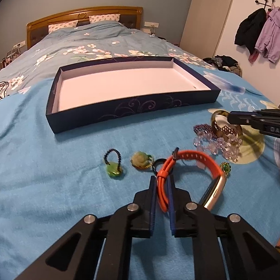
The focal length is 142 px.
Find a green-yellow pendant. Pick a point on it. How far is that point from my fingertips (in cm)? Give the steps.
Where the fingertips would meet: pixel (160, 180), depth ≈ 13.1 cm
Green-yellow pendant: pixel (141, 160), depth ≈ 14.2 cm
Ahead = object depth − fingertip depth = 14.2 − 13.1 = 1.1 cm
Right of the fingertips ≈ -2.0 cm
Down from the fingertips ≈ -1.7 cm
Total distance = √(ahead² + right² + down²) = √(1.1² + (-2.0)² + (-1.7)²) = 2.8 cm
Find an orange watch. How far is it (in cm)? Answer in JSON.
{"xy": [191, 157], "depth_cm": 14.9}
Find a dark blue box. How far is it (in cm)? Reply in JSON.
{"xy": [104, 116], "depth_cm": 17.4}
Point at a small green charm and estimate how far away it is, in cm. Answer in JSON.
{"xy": [225, 167], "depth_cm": 15.8}
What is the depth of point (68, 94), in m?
0.203
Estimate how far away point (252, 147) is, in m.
0.203
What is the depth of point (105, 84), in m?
0.239
